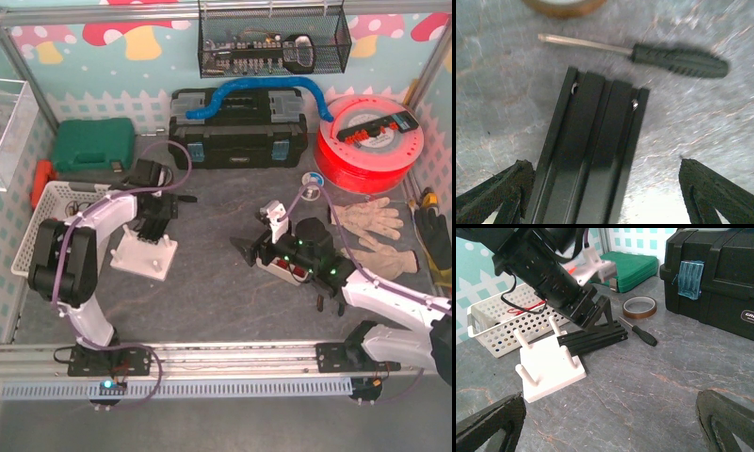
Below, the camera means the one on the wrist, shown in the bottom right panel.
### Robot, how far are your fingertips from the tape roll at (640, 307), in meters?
0.43

